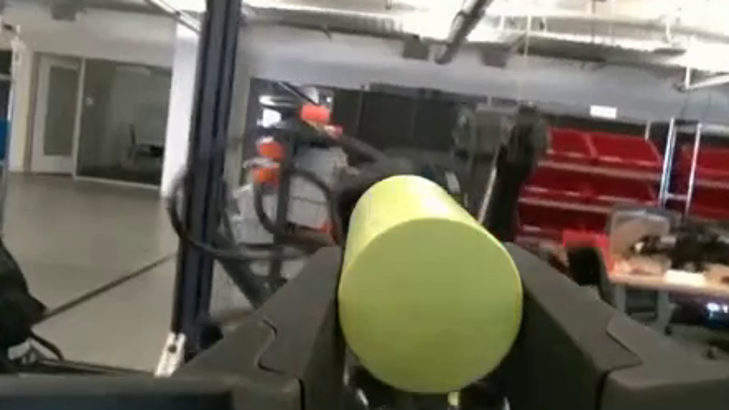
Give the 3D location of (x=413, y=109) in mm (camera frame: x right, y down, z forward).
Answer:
(392, -767, 4239)

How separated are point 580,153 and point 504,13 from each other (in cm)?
135.6

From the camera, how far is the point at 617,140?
12.635 ft

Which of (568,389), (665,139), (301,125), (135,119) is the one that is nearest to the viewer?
(568,389)

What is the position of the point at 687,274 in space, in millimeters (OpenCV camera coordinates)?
(1385, 295, 2308)

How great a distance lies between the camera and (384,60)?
14.530ft

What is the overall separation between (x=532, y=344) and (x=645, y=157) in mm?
4250

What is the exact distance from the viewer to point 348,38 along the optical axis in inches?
174.62

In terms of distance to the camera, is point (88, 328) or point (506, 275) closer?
point (506, 275)

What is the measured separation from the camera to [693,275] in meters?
2.296

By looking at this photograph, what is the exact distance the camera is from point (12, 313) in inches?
25.05

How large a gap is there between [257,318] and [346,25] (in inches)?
181.16

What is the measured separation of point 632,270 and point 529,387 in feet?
7.980

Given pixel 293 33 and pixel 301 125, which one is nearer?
pixel 301 125

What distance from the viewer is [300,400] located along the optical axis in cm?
6.5

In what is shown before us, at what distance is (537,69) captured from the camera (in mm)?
4384

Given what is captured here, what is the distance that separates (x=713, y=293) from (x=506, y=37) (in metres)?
2.841

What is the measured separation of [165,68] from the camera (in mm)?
4593

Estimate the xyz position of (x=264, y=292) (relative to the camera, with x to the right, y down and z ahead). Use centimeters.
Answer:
(-11.3, 9.7, 60.3)

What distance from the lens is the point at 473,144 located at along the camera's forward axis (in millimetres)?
469

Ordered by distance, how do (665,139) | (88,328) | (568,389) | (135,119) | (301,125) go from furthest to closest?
(135,119) > (665,139) > (88,328) > (301,125) > (568,389)

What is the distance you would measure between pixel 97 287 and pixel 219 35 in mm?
3299

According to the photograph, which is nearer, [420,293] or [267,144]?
[420,293]
